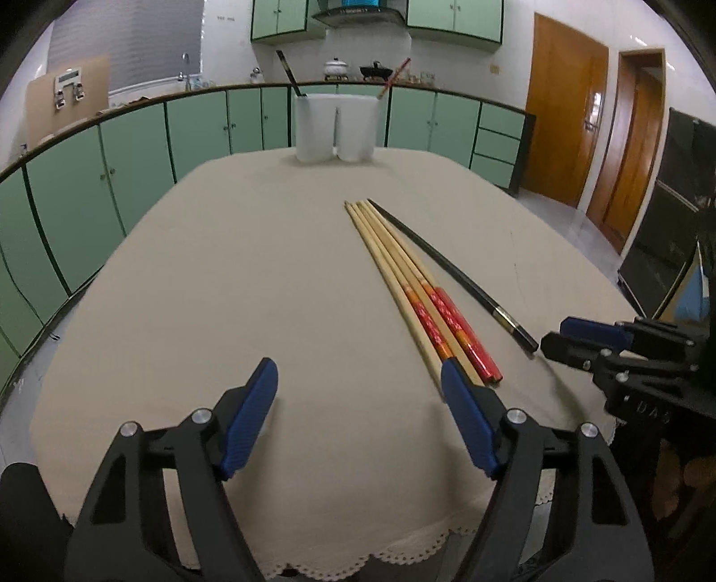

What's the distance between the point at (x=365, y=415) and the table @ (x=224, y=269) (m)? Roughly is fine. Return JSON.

{"value_m": 0.15}

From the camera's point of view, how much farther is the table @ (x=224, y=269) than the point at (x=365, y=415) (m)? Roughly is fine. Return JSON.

{"value_m": 0.08}

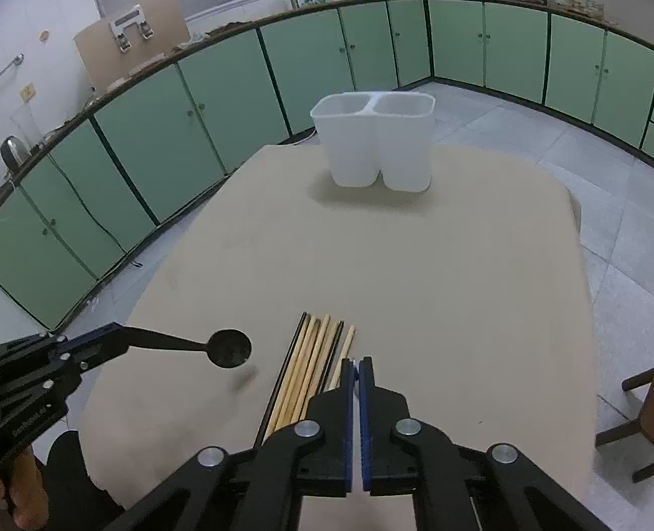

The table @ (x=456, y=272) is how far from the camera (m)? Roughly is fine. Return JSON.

{"value_m": 0.31}

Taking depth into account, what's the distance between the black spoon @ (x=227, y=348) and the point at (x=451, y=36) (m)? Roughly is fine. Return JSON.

{"value_m": 2.46}

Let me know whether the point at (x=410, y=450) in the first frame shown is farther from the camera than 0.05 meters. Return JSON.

{"value": true}

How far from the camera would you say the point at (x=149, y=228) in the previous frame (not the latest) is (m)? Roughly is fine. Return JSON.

{"value_m": 0.25}

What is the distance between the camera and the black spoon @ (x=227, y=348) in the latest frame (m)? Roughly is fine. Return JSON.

{"value_m": 0.24}

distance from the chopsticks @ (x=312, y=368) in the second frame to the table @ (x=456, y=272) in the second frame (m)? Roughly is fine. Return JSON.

{"value_m": 0.18}

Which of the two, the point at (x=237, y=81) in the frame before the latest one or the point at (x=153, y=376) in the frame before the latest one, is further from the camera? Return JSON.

{"value": "point at (x=237, y=81) in the frame before the latest one"}

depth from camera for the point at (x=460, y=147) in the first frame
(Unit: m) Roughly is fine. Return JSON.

{"value_m": 1.91}

